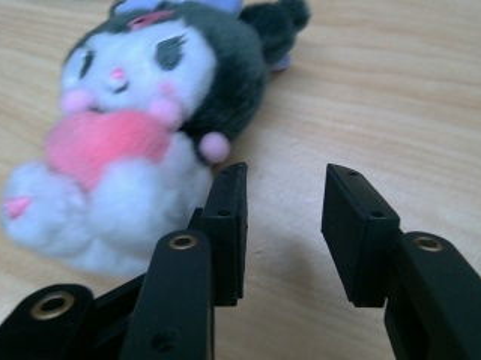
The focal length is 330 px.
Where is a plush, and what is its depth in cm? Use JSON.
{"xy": [167, 69], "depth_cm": 9.7}
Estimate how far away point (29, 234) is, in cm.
8.0
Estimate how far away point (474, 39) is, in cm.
17.8
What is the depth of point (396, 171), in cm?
13.9
